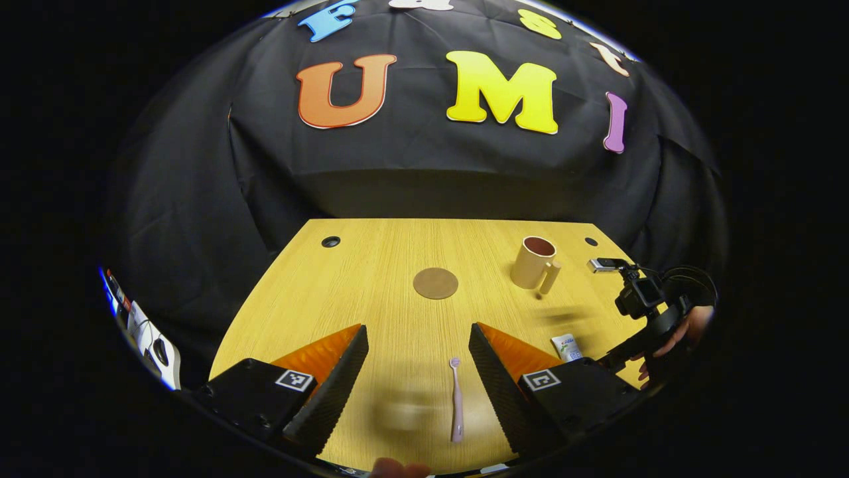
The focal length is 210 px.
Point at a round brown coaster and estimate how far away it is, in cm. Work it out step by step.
Location: (435, 283)
Edge pixels: (413, 280), (458, 286)
Span in the image = √((458 − 413)² + (286 − 280)²) = 45 px
Actual span ≈ 9.1 cm
Depth = focal length × actual span / span in the image = 210 × 9.1 / 45 = 42.5 cm
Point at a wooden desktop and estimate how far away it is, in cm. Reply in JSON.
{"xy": [371, 279], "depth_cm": 42.8}
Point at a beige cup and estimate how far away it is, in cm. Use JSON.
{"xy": [532, 262], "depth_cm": 37.2}
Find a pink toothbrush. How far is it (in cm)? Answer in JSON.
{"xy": [456, 401], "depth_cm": 21.0}
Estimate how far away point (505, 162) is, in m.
0.515
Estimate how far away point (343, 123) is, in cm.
43.6
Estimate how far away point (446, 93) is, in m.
0.402
